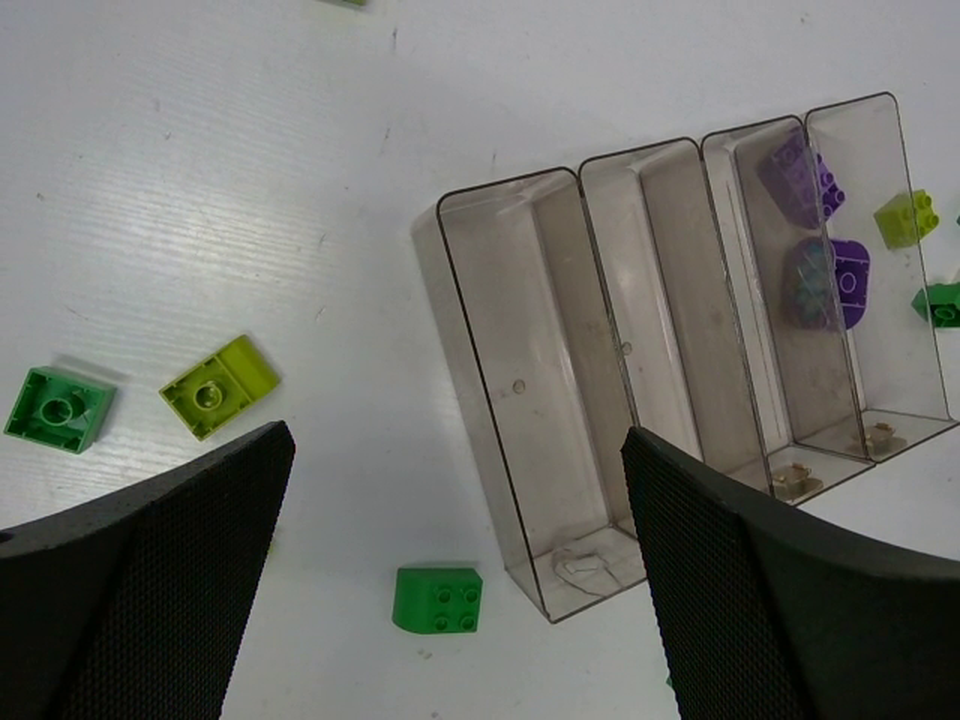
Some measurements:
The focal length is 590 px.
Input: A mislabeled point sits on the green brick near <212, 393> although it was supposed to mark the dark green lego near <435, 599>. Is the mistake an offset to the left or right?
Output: left
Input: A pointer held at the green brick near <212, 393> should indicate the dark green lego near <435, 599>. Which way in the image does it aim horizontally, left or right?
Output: right
